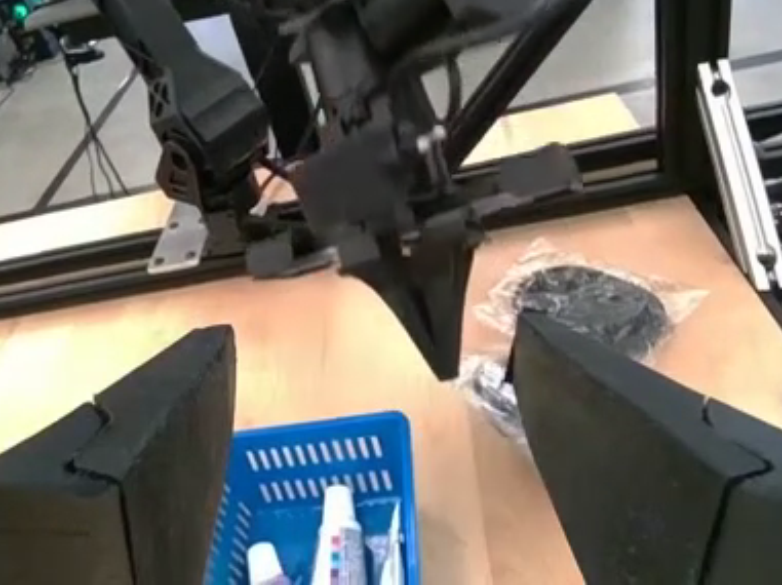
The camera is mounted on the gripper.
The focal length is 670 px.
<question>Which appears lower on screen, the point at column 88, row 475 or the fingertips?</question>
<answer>The point at column 88, row 475.</answer>
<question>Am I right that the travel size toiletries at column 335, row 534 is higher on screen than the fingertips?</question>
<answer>No.</answer>
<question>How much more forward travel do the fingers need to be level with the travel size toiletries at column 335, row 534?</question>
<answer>6.4 inches.</answer>
